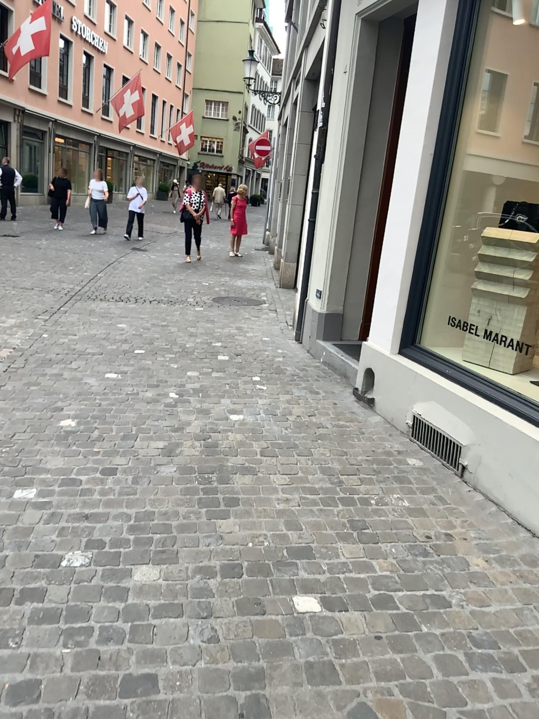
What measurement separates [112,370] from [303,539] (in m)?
2.50

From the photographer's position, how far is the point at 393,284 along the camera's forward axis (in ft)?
12.7

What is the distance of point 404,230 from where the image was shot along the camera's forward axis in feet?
12.3

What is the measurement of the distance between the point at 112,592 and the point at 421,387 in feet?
7.10

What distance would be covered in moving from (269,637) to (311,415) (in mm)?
2083

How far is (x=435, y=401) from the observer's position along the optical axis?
3393mm

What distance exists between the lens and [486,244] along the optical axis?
11.5ft

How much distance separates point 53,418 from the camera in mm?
3514

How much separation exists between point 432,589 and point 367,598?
262 mm

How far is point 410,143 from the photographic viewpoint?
12.1ft

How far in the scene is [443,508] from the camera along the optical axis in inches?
110

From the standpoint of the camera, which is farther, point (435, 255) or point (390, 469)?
point (435, 255)

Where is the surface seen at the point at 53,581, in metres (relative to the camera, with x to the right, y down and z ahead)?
(-0.75, 0.80, 2.09)

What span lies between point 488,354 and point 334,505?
150 centimetres

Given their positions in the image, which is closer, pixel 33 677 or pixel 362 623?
pixel 33 677

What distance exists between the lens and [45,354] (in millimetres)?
4766

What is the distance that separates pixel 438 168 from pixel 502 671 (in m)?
2.80

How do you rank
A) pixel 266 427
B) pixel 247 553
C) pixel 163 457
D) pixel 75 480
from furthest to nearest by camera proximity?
pixel 266 427, pixel 163 457, pixel 75 480, pixel 247 553

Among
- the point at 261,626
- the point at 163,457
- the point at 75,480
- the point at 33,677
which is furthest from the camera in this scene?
the point at 163,457

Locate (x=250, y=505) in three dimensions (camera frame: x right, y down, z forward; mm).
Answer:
(-84, 697, 2713)

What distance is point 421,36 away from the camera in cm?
360

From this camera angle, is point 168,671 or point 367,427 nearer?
point 168,671

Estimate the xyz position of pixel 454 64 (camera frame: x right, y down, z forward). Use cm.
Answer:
(110, -169, 353)
